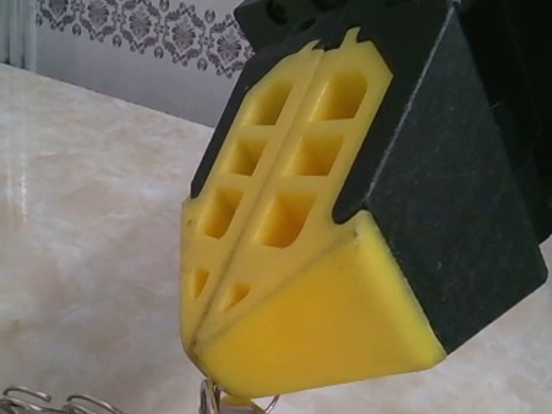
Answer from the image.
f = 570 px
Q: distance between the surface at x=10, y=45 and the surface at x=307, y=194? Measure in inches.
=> 30.4 in
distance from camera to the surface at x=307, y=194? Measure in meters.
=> 0.096 m
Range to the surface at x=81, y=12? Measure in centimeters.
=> 72.5 cm
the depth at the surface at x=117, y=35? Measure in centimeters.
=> 72.2 cm
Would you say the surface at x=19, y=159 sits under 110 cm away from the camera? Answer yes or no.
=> Yes
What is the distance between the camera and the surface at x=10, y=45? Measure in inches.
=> 29.4 in
